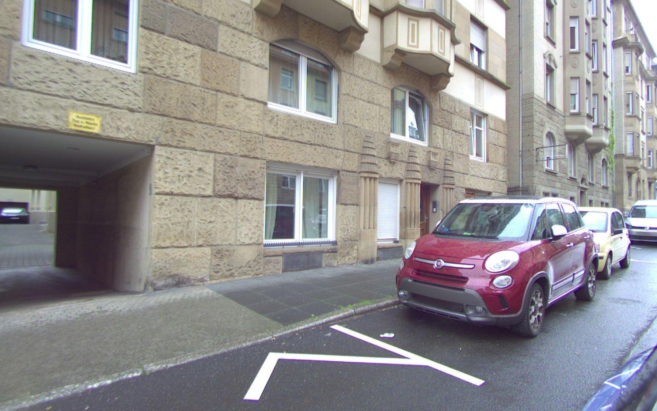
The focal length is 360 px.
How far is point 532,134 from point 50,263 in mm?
20408

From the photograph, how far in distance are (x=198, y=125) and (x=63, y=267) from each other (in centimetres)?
942

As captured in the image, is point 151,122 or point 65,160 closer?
point 151,122

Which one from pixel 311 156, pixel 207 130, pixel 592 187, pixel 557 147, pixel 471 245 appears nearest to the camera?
pixel 471 245

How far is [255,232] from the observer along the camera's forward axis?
703 cm

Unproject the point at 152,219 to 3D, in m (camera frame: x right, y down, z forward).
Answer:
(-2.84, 0.22, 5.82)

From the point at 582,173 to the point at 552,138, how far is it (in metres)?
4.51

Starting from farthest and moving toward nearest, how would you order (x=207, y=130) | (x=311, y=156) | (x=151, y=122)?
(x=311, y=156), (x=207, y=130), (x=151, y=122)

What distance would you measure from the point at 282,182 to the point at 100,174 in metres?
4.93

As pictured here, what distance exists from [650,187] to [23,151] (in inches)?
1905

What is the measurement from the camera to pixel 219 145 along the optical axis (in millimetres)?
6554

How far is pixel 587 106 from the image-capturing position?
63.8 feet

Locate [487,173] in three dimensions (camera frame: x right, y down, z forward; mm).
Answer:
(5809, -1142, 13358)

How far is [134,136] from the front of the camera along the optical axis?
561cm

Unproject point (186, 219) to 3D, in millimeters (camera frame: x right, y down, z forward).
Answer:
(-2413, 227, 6122)

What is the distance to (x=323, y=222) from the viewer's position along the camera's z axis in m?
8.92

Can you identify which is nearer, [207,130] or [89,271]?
[207,130]

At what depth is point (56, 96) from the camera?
496cm

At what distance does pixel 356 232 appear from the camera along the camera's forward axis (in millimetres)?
8810

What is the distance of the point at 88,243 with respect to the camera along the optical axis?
10.6 meters

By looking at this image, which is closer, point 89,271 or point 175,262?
point 175,262

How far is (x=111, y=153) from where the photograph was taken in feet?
22.9

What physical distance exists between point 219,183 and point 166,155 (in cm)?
99
